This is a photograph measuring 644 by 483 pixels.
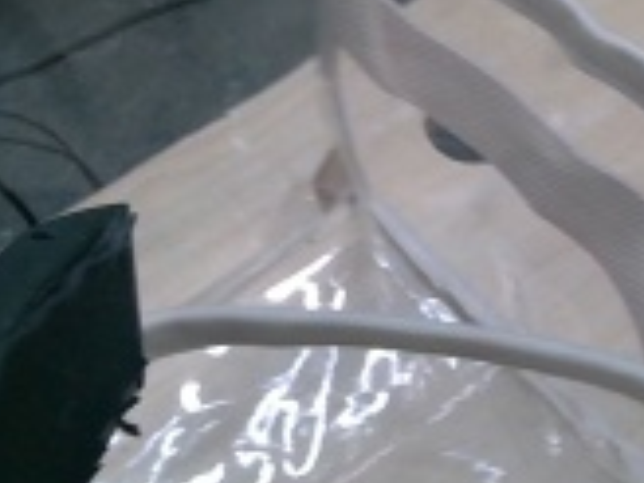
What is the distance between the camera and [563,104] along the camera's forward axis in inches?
15.90

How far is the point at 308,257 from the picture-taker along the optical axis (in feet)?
1.22

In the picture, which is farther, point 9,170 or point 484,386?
point 9,170

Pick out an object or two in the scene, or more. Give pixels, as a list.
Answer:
- clear bag (378, 390)

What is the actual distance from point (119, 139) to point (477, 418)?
3.332 ft

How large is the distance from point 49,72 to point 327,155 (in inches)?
41.50

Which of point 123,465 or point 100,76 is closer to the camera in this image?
point 123,465

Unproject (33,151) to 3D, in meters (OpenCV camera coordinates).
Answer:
(-0.414, -0.132, 1.255)

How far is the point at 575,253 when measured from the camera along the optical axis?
1.178ft

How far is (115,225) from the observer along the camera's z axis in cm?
9.2

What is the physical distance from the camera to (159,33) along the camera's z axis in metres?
1.37

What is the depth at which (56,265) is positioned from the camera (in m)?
0.08

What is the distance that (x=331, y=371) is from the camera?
341 millimetres

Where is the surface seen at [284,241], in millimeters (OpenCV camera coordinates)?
(-16, 0, 378)

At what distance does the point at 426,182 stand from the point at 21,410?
1.066 ft

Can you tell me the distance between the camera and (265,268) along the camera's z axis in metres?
0.37

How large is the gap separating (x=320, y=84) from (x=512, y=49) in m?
0.10

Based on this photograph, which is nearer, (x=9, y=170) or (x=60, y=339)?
(x=60, y=339)
